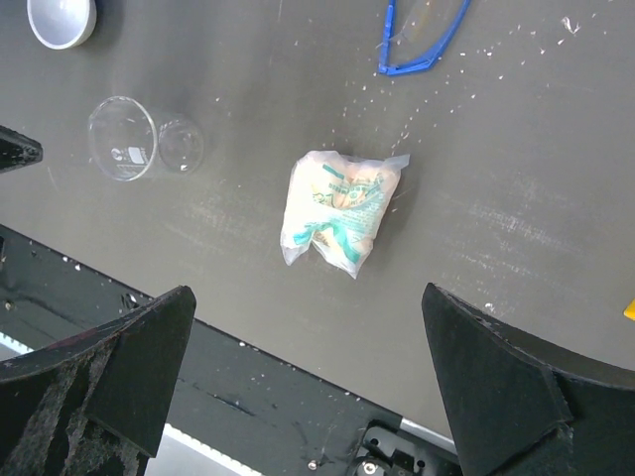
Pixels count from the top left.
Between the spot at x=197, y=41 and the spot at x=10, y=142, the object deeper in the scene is the spot at x=197, y=41.
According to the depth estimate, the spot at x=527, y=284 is 11 in from the camera.
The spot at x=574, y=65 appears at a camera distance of 10 in.
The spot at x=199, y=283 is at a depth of 14 in.
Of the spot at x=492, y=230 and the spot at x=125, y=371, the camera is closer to the spot at x=125, y=371.
